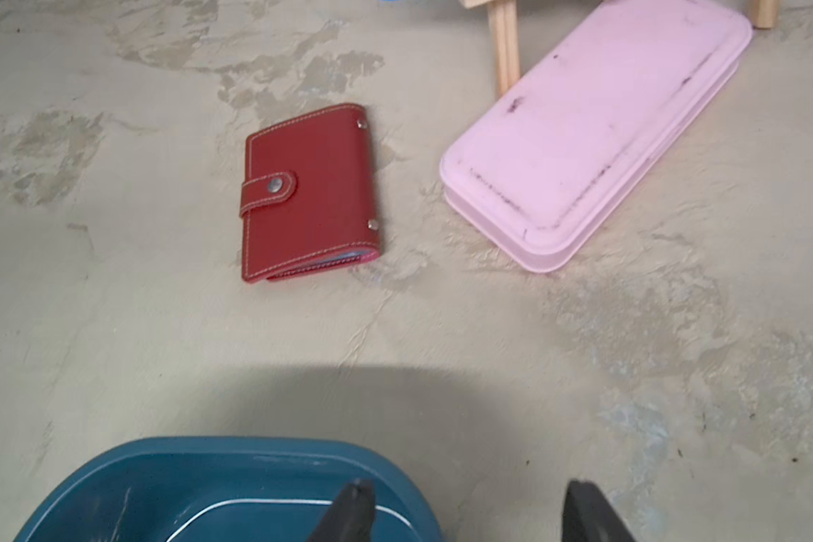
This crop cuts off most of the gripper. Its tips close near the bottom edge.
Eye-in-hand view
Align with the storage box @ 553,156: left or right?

right

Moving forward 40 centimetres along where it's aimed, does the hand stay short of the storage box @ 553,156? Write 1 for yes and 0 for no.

0

